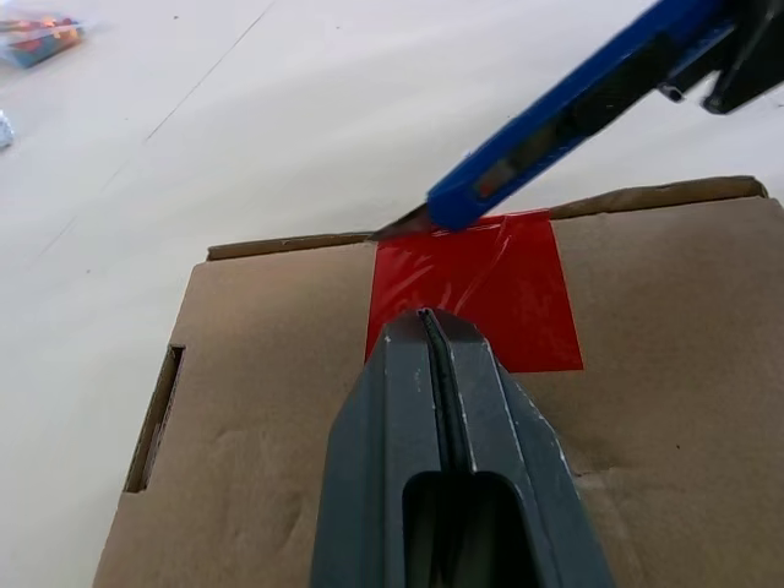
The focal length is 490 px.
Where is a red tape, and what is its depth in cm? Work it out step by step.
Pixel: (475, 289)
Edge pixels: (371, 299), (566, 290)
Size in pixels = sqrt((566 - 371)^2 + (299 - 290)^2) = 195 px
Actual size ≈ 4.3 cm
Depth = focal length * actual size / size in pixels = 490 * 4.3 / 195 = 10.8 cm
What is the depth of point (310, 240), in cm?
13.0
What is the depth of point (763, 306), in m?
0.094
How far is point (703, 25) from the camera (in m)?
0.098
